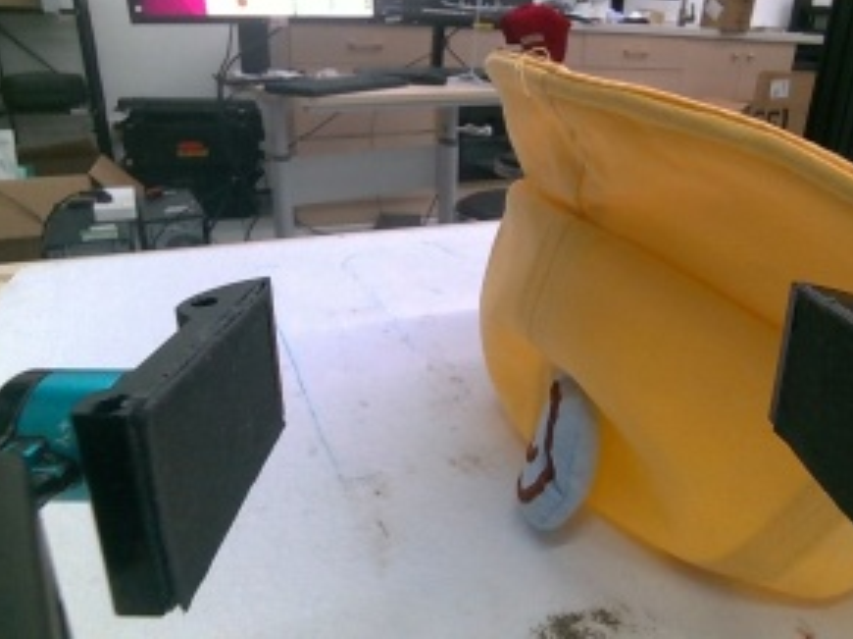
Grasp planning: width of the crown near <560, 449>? ~1.9 centimeters
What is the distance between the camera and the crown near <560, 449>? ~16.9 centimeters
